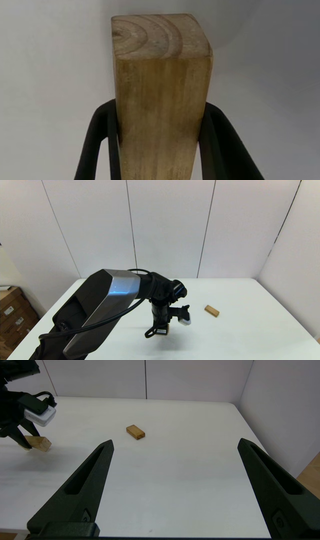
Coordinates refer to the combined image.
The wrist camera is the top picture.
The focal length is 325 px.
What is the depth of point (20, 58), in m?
0.15
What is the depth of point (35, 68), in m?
0.15
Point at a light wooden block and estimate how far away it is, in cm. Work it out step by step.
Position in the image: (160, 91)
Endpoints: (116, 101), (206, 96)
Size in the image = √((206 - 116)² + (101 - 96)²) = 90 px
Real size ≈ 2.9 cm
Distance = focal length × real size / size in the image = 325 × 2.9 / 90 = 10.5 cm
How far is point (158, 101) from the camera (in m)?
0.10
